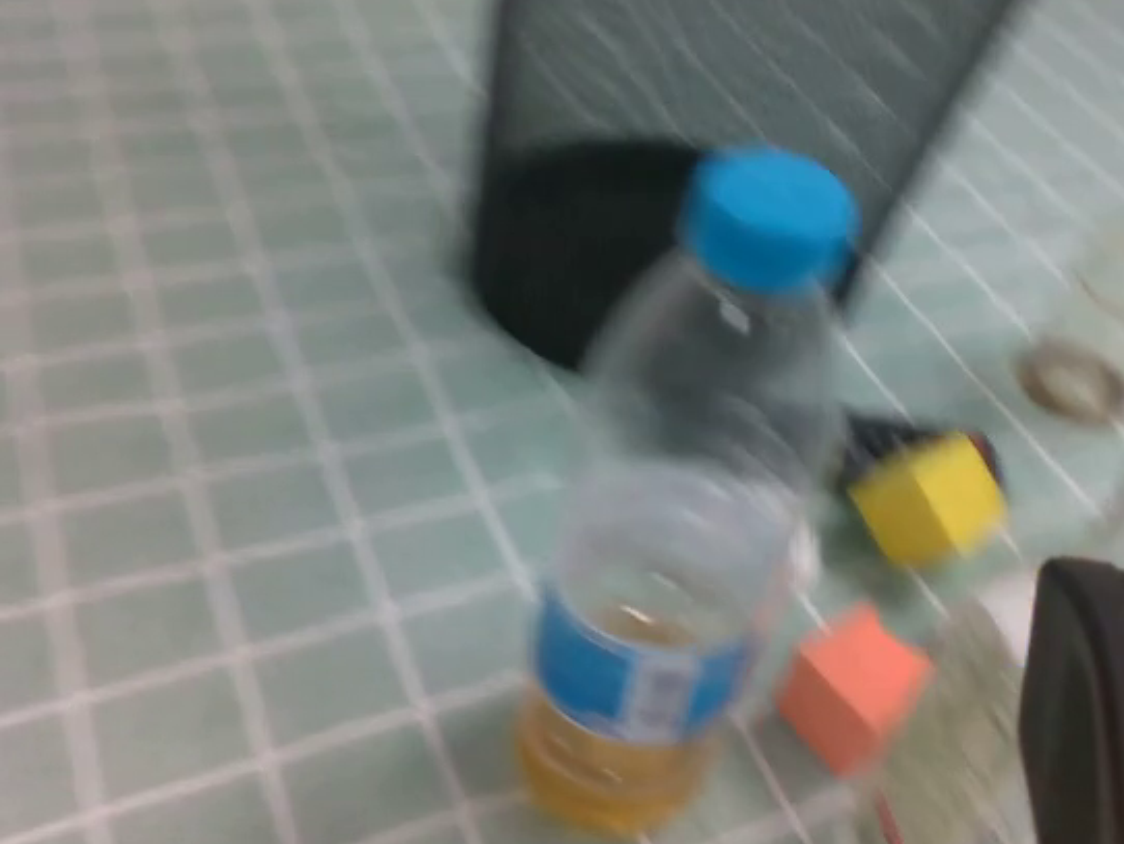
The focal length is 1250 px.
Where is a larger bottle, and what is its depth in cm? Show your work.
Location: (712, 363)
Edge pixels: (588, 471), (803, 514)
Size in pixels = √((803 - 588)² + (514 - 471)²) = 219 px
Real size ≈ 5.0 cm
Depth = focal length × real size / size in pixels = 1250 × 5.0 / 219 = 28.5 cm
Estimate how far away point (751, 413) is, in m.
0.26
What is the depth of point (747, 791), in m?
0.39
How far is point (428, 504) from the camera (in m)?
0.45
